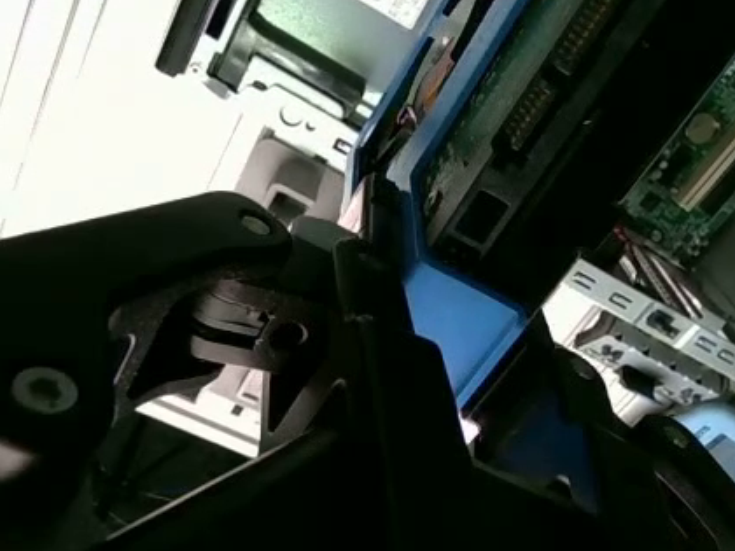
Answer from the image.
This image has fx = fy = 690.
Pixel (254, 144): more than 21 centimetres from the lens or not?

yes

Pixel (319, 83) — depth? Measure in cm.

29

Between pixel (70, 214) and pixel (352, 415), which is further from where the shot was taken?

pixel (70, 214)

